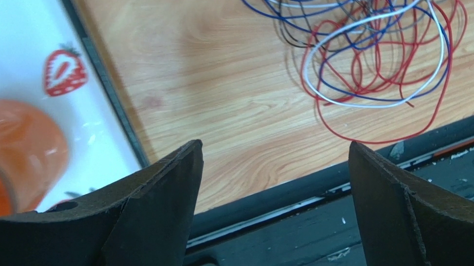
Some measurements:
Which vertical line of a 3x3 composition grid lies closer to the orange cup at <14, 144>: right or left? Answer: left
If the photo were mistakenly rotated 180 degrees and then flipped top-to-bottom, which side of centre would the strawberry-print tray at <31, 62> be on, left or right? Answer: right
